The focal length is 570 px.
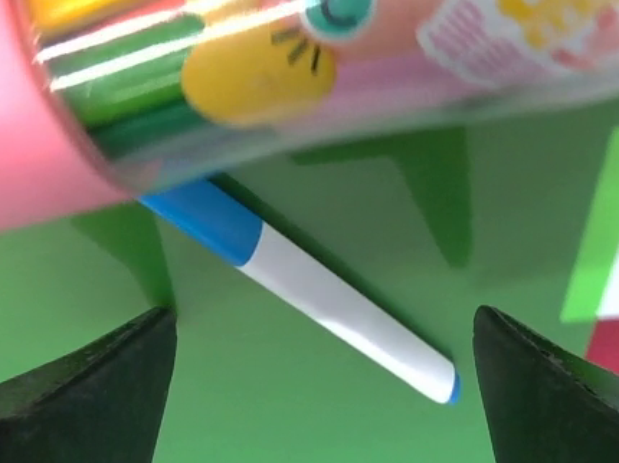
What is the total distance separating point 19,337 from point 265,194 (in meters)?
0.078

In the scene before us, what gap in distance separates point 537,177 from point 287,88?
81 millimetres

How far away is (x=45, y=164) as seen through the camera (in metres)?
0.075

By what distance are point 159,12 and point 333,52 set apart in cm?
2.1

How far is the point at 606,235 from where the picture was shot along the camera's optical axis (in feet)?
0.471

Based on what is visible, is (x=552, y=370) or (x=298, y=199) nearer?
(x=552, y=370)

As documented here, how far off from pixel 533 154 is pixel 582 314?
68 mm

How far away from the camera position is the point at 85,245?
0.426 ft

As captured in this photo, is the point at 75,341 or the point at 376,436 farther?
the point at 376,436

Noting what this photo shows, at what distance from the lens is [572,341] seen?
0.578ft

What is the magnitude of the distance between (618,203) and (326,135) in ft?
0.305

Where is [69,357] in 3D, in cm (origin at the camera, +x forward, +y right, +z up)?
(10.8, -4.5, -2.4)

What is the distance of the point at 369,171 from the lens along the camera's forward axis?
124 mm

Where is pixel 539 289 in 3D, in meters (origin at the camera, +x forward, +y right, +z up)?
(0.158, 0.066, -0.017)

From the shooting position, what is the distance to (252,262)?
0.125 metres

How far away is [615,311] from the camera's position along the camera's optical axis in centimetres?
16.6

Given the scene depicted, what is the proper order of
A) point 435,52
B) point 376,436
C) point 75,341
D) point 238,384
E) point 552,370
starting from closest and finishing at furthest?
point 435,52 < point 552,370 < point 75,341 < point 238,384 < point 376,436

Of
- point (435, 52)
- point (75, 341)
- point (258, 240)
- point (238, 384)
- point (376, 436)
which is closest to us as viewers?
point (435, 52)

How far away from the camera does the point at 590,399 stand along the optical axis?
0.281ft

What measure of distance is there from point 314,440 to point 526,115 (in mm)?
141

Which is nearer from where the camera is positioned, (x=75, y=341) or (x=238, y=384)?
(x=75, y=341)

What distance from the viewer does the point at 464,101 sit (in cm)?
7.6

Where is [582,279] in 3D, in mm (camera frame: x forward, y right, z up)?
(156, 77, -14)
